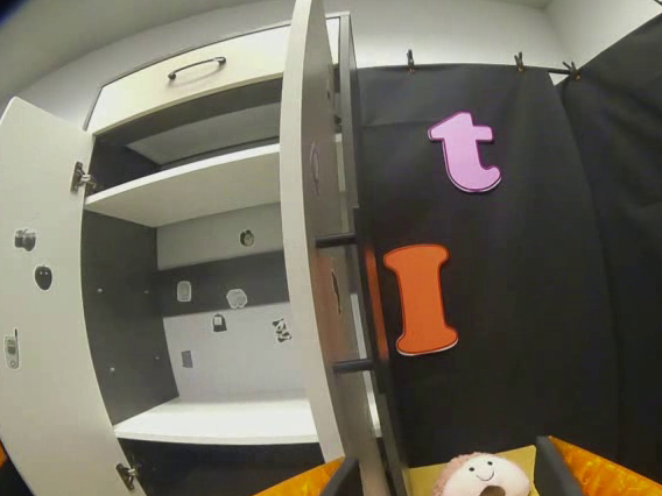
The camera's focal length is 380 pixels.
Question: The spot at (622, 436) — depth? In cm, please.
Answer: Looks like 74.9cm.

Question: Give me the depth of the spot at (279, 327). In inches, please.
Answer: Roughly 30.0in from the viewpoint.

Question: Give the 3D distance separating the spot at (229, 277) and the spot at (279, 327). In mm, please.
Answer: Around 166mm.

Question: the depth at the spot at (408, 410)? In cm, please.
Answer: 93.2cm, roughly.

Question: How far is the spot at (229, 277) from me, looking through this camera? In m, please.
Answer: 0.796m from the camera.

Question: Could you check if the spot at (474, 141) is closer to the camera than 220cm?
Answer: Yep

